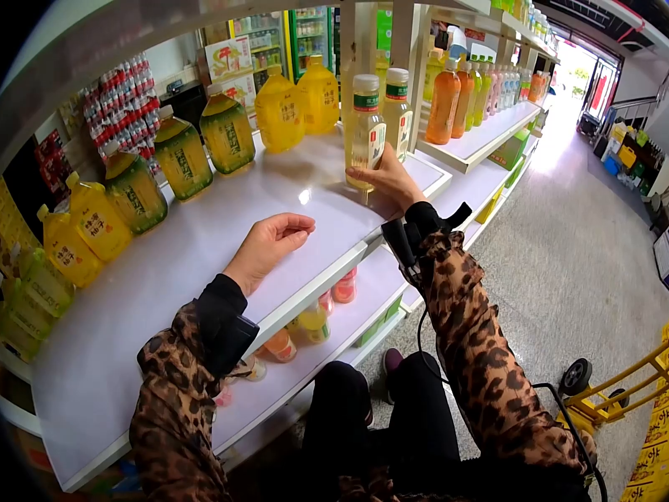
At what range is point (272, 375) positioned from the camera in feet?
1.948

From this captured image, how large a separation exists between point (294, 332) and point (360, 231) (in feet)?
1.223

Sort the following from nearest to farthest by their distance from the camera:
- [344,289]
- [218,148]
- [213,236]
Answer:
[213,236], [218,148], [344,289]

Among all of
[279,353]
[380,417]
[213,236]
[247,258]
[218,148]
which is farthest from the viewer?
[380,417]

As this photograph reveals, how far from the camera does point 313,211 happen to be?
1.413ft

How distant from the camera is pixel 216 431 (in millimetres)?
491

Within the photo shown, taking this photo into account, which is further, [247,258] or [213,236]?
[213,236]

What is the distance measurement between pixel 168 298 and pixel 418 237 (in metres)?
0.405

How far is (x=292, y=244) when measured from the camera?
33.5 cm

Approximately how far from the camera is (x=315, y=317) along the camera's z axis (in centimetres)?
56.6

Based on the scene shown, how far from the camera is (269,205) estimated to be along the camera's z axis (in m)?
0.446

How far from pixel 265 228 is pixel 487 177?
121.2 cm

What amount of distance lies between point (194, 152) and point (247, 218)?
0.596 feet

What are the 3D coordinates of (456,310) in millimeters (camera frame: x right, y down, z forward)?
(150, 74, 287)

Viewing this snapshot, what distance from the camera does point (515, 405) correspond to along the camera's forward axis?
0.178 metres

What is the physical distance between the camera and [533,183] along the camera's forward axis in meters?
1.733

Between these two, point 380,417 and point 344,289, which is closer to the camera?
point 344,289

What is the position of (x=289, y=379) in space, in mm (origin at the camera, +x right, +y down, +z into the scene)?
(-122, 329, 597)

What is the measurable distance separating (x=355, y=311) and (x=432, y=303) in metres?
0.409

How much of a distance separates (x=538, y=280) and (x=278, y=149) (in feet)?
5.072

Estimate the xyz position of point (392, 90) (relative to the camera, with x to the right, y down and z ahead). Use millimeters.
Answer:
(97, -286, 387)

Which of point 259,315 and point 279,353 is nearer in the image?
point 259,315

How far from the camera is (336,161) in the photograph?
526mm
